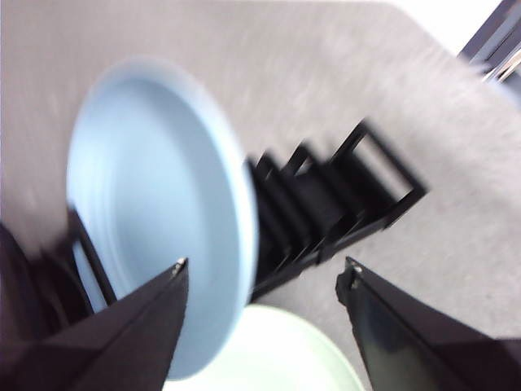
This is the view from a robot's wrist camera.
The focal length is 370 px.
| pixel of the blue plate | (155, 204) |
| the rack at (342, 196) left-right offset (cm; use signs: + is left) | -7.9 |
